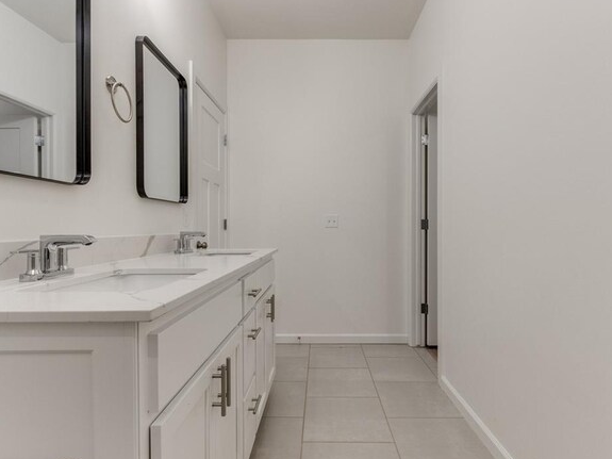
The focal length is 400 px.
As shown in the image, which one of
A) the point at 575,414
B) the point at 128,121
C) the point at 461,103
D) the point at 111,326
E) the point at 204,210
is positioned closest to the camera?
the point at 111,326

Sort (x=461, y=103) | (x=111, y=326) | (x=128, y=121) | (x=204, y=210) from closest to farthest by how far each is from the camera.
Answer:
(x=111, y=326) < (x=128, y=121) < (x=461, y=103) < (x=204, y=210)

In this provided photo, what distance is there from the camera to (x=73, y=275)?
1.09m

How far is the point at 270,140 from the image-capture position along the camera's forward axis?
3.23m

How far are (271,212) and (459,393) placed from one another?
186cm

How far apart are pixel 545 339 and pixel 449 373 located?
3.52ft

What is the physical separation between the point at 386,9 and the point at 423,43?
0.35m

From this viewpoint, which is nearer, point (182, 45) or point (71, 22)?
point (71, 22)

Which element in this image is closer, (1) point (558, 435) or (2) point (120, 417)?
(2) point (120, 417)

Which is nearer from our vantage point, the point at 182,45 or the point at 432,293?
the point at 182,45

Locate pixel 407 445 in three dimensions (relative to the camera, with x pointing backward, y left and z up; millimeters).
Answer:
(-1765, -448, -957)

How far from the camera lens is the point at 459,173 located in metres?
2.05

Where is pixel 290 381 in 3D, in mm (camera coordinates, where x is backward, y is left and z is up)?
(-2474, 100, -948)

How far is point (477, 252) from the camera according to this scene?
182 cm

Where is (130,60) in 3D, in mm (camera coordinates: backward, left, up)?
(-1635, 732, 705)

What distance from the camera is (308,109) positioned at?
3219 mm

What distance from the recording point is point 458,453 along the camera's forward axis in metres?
1.71

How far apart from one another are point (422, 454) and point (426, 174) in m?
2.05

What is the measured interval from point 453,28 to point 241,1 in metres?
1.43

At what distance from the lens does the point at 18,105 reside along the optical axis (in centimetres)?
104

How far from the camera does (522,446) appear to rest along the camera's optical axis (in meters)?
1.43

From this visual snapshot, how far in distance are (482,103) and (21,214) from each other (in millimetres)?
1779

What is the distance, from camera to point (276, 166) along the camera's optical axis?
3224 millimetres
